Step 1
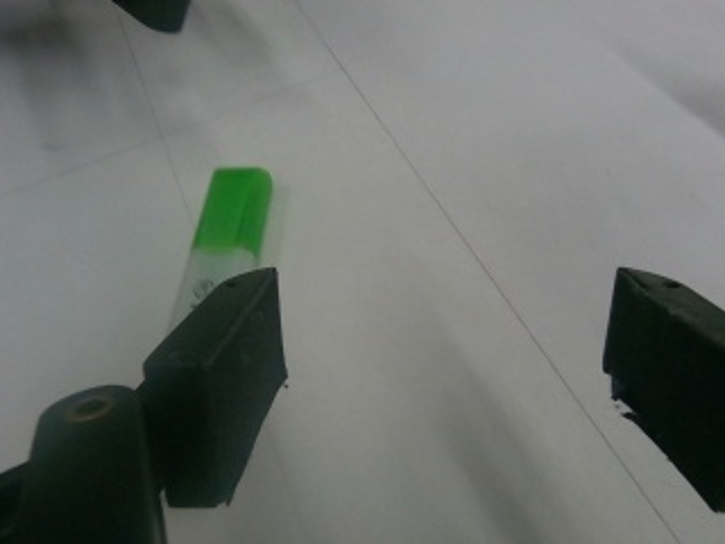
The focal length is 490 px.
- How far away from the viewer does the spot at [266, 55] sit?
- 10.1 inches
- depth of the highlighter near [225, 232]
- 7.2 inches
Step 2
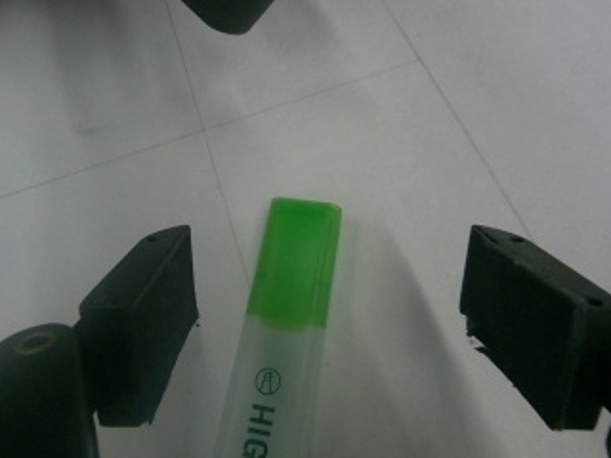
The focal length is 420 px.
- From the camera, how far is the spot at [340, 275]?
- 5.4 inches
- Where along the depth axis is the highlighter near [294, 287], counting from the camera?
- 4.8 inches
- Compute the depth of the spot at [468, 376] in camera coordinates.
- 4.8 inches
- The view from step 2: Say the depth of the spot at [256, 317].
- 4.7 inches
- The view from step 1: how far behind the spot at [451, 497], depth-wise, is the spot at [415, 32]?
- 4.4 inches
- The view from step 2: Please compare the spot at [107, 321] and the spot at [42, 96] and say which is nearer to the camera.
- The spot at [107, 321]
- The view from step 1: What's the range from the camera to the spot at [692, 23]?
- 9.3 inches
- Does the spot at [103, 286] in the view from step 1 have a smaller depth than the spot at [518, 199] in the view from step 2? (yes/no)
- No
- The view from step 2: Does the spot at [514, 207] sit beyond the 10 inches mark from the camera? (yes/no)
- No
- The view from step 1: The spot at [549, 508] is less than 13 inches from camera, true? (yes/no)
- Yes
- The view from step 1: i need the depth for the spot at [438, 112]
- 8.8 inches
